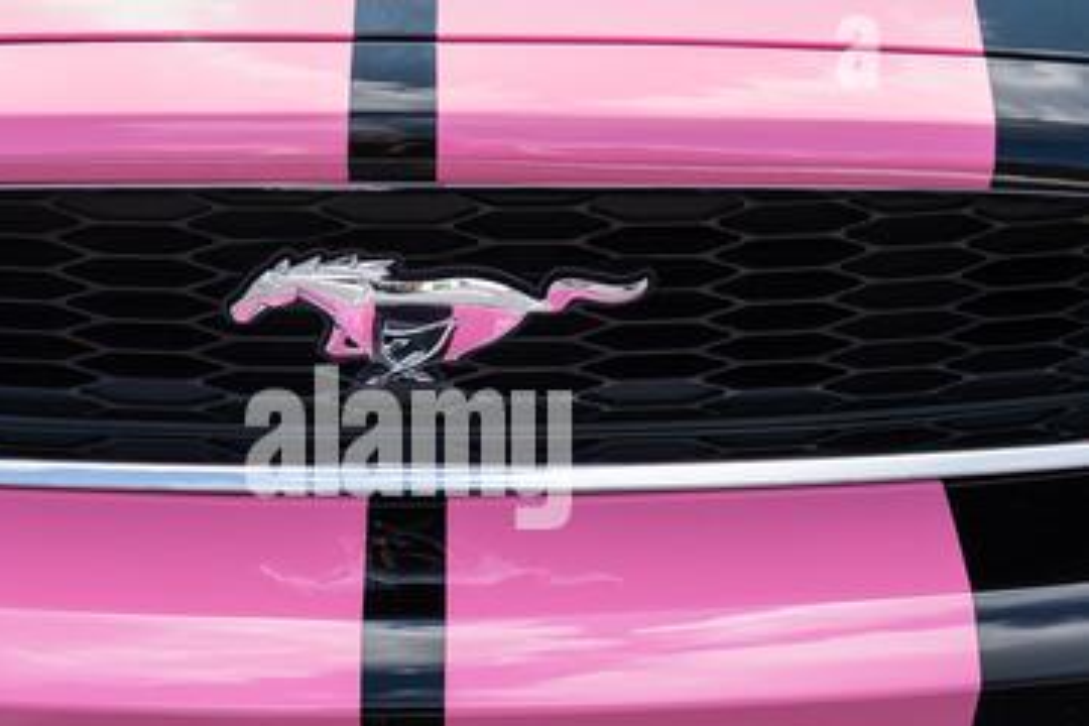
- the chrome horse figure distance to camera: 1197 mm
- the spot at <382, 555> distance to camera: 1183 mm
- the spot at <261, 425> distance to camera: 1239 mm
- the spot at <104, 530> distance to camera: 1190 mm
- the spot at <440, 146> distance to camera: 1126 mm
